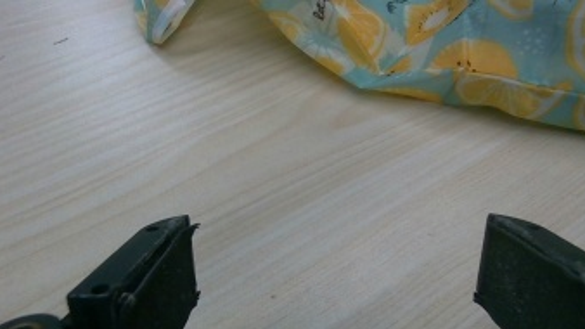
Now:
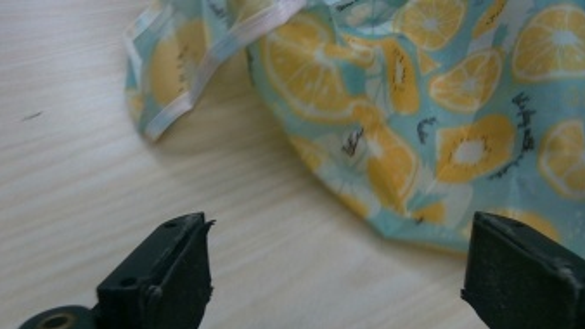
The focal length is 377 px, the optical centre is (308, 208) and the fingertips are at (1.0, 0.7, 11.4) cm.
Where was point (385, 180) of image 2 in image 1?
[355, 39]
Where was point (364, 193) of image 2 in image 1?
[338, 55]
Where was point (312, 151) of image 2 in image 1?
[289, 22]
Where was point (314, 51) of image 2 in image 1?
out of view
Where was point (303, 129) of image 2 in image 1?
[279, 3]
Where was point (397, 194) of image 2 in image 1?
[368, 53]
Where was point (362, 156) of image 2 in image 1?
[331, 18]
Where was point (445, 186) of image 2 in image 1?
[413, 47]
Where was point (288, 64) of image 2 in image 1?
out of view
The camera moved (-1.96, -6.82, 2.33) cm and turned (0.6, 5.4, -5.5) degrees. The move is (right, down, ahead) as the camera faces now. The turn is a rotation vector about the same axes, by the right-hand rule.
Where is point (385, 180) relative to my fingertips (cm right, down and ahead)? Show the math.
Same point in image 1: (355, 39)
Lens distortion: small
Corrected for the turn = (355, 39) rotated by (-0.6, -5.4, 5.5) degrees = (335, 49)
Disparity in y = 49 - 180 = -131 px
Pixels from centre = 49 - 208 = -159 px
Depth = (focal length × move down - pixels from centre × move ahead) / disparity = (377 × (-6.82) - (-159) × 2.33) / (-131) = (-2571.14 - (-370.47)) / (-131) = -2200.67 / (-131) = 16.8 cm
Right of the camera = (x - centre x) × depth / focal length = (385 - 308) × 16.8 / 377 = 3.4 cm
Down from the camera = (y - centre y) × depth / focal length = (180 - 208) × 16.8 / 377 = -1.2 cm
Offset = (right, down, depth) - fingertips = (3.4, -1.2, 16.8) - (1.0, 0.7, 11.4) = (2.4, -1.9, 5.4) cm
Between the fingers? no
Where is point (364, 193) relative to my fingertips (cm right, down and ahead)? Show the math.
Same point in image 1: (338, 55)
Lens distortion: small
Corrected for the turn = (338, 55) rotated by (-0.6, -5.4, 5.5) degrees = (317, 62)
Disparity in y = 62 - 193 = -131 px
Pixels from centre = 62 - 208 = -146 px
Depth = (focal length × move down - pixels from centre × move ahead) / disparity = (377 × (-6.82) - (-146) × 2.33) / (-131) = (-2571.14 - (-340.18)) / (-131) = -2230.96 / (-131) = 17.0 cm
Right of the camera = (x - centre x) × depth / focal length = (364 - 308) × 17.0 / 377 = 2.5 cm
Down from the camera = (y - centre y) × depth / focal length = (193 - 208) × 17.0 / 377 = -0.7 cm
Offset = (right, down, depth) - fingertips = (2.5, -0.7, 17.0) - (1.0, 0.7, 11.4) = (1.5, -1.4, 5.6) cm
Between the fingers? no
